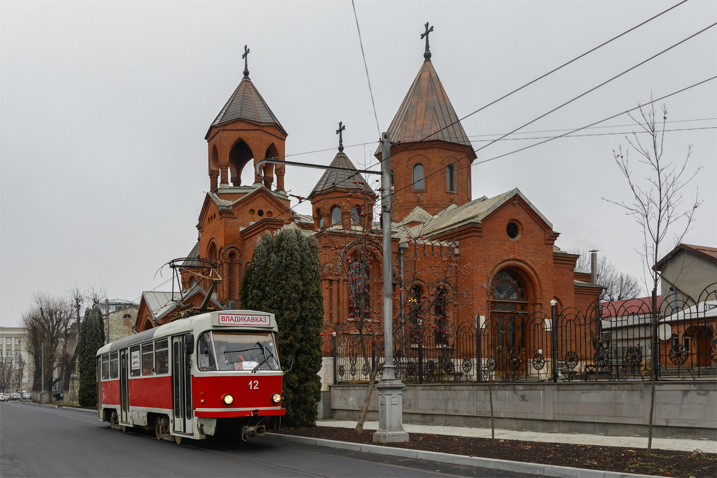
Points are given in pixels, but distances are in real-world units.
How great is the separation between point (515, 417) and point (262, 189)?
1893cm

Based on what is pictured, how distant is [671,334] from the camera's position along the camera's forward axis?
1192cm

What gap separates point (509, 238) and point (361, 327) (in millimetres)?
14063

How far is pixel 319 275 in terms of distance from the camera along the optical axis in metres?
20.9

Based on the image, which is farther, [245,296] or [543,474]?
[245,296]

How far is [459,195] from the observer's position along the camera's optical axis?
116 feet

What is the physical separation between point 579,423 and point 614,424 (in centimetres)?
87

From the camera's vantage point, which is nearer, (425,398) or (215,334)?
(215,334)

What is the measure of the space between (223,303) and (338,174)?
8.85 m

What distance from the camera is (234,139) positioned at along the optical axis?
32.2 metres

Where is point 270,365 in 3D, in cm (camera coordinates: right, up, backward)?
(-180, -258, -1352)

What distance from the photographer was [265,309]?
19156mm

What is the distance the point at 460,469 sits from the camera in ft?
33.0

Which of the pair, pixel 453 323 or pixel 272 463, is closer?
pixel 272 463

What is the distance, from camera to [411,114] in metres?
36.0

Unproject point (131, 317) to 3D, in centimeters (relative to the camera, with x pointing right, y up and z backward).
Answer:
(-1973, -682, -5753)

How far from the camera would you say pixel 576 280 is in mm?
33312

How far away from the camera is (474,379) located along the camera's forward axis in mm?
18703

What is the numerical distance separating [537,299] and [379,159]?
12617 millimetres

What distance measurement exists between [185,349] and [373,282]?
14211 mm

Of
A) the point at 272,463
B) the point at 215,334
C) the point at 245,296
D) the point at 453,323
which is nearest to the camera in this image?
the point at 272,463

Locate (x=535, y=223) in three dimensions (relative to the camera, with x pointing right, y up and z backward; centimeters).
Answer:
(780, 67, -2917)

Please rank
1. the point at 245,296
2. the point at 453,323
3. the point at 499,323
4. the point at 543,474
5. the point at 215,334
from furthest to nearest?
the point at 453,323 > the point at 245,296 > the point at 499,323 > the point at 215,334 > the point at 543,474
